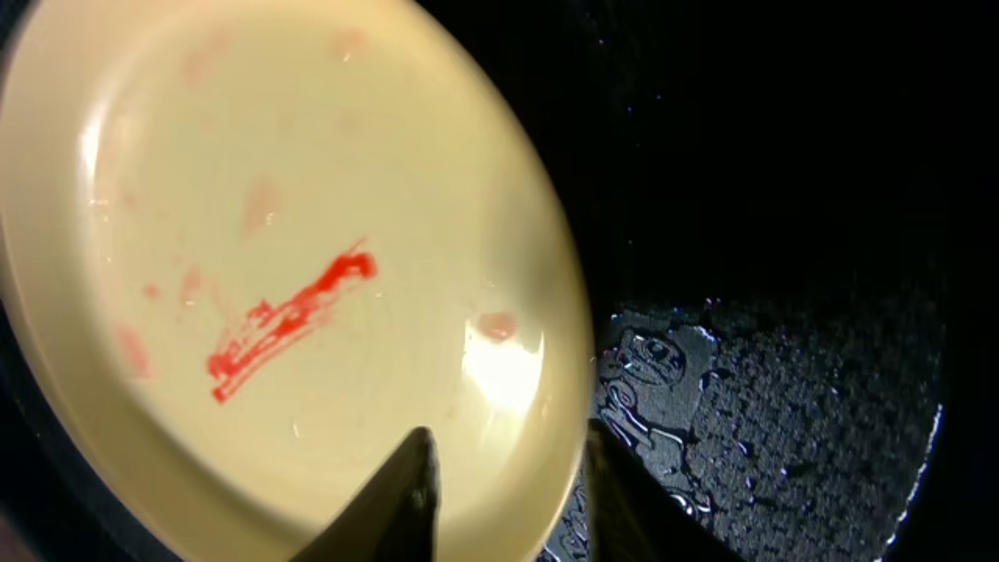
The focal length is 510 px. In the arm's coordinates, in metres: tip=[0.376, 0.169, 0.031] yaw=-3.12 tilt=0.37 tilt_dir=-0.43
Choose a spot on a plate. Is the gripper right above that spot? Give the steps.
Plate: pixel (281, 186)
Spot straight below the gripper: (536, 390)
Gap right in the picture: about -0.072 m
Gap up in the picture: about 0.047 m
Picture right, in the arm's axes = (cos(yaw), sin(yaw)) = (cos(-3.12), sin(-3.12)) = (-1.000, -0.022)
Picture up, in the arm's axes = (-sin(yaw), cos(yaw)) = (0.022, -1.000)
Move = gap right * picture right + gap up * picture up = -0.072 * (-1.000, -0.022) + 0.047 * (0.022, -1.000) = (0.073, -0.045) m
Target = tip + move = (0.376, 0.169) + (0.073, -0.045) = (0.449, 0.124) m
Length of the move = sqrt(0.073^2 + (-0.045)^2) = 0.086 m
Lined up (within 0.02 m)? 0.086 >= 0.02, so no
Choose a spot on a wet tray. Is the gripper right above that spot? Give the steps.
Wet tray: pixel (781, 234)
Spot straight below the gripper: (536, 390)
Gap right in the picture: about 0.049 m
Gap up in the picture: about 0.041 m
Picture right, in the arm's axes = (cos(yaw), sin(yaw)) = (cos(-3.12), sin(-3.12)) = (-1.000, -0.022)
Picture up, in the arm's axes = (-sin(yaw), cos(yaw)) = (0.022, -1.000)
Move = gap right * picture right + gap up * picture up = 0.049 * (-1.000, -0.022) + 0.041 * (0.022, -1.000) = (-0.048, -0.042) m
Target = tip + move = (0.376, 0.169) + (-0.048, -0.042) = (0.328, 0.127) m
Length of the move = sqrt((-0.048)^2 + (-0.042)^2) = 0.064 m
Lined up (within 0.02 m)? 0.064 >= 0.02, so no
